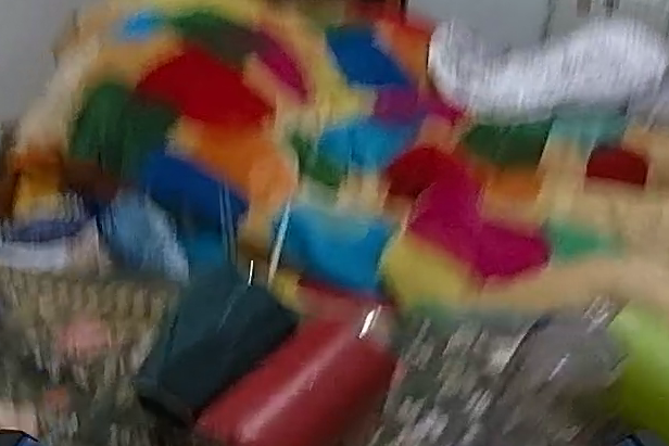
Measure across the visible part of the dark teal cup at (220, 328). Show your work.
Physical size ≈ 9.5 cm
Endpoints: (146, 410), (261, 284)
Size in the image = √((261 - 146)² + (410 - 284)²) = 171 px
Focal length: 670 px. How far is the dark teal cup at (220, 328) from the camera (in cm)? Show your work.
Depth = focal length · physical size / size in the image = 670 · 9.5 / 171 = 37.2 cm
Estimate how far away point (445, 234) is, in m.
0.653
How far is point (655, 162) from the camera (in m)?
0.784
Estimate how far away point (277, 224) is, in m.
0.666
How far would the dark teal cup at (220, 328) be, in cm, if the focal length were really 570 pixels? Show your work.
Depth = focal length · physical size / size in the image = 570 · 9.5 / 171 = 31.7 cm
